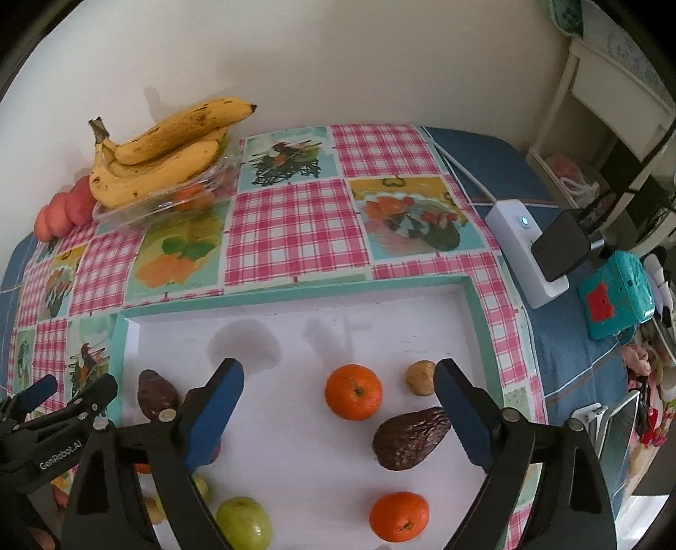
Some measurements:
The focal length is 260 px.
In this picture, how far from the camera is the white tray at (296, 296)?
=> 180 mm
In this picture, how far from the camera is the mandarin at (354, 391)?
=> 145 mm
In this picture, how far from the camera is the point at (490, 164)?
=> 297 mm
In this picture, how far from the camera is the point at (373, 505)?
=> 135 mm
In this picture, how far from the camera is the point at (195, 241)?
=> 227 mm
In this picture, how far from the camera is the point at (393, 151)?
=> 290 mm
